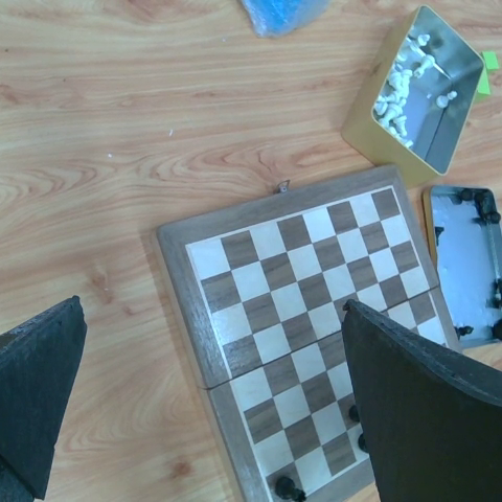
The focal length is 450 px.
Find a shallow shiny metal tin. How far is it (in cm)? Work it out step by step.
Location: (469, 251)
Opposite edges: (457, 187), (486, 344)
Size in pixels = sqrt((486 - 457)^2 + (344 - 187)^2) = 160 px
True size ≈ 19.5 cm
Depth = focal length * true size / size in pixels = 450 * 19.5 / 160 = 54.8 cm
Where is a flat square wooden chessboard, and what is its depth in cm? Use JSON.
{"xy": [299, 303], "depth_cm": 42.4}
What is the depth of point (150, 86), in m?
0.43
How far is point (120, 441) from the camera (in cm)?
36.9
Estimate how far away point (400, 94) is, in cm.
53.9
